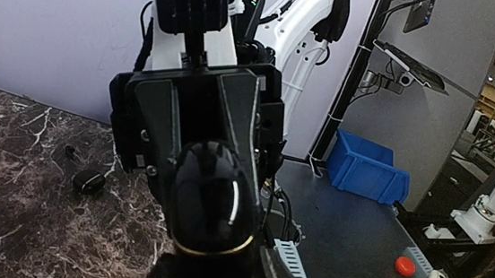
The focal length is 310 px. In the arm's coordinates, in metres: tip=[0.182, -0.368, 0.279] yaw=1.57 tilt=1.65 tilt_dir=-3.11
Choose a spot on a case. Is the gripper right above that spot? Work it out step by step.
Case: pixel (212, 217)
Going straight down, the gripper lands at: (219, 264)
Gap right in the picture ≈ -0.012 m
Gap up in the picture ≈ -0.014 m (measured in the arm's xy plane; from this camera angle, the point appears above the landing spot)
Picture right, in the arm's axes = (cos(yaw), sin(yaw)) = (cos(1.57), sin(1.57)) = (0.001, 1.000)
Picture up, in the arm's axes = (-sin(yaw), cos(yaw)) = (-1.000, 0.001)
Move = gap right × picture right + gap up × picture up = -0.012 × (0.001, 1.000) + (-0.014) × (-1.000, 0.001) = (0.014, -0.012) m
Goal = tip + move = (0.182, -0.368) + (0.014, -0.012) = (0.196, -0.380) m
Length of the move = √(0.014² + (-0.012)²) = 0.018 m
Lined up (within 0.02 m)? 0.018 < 0.02, so yes
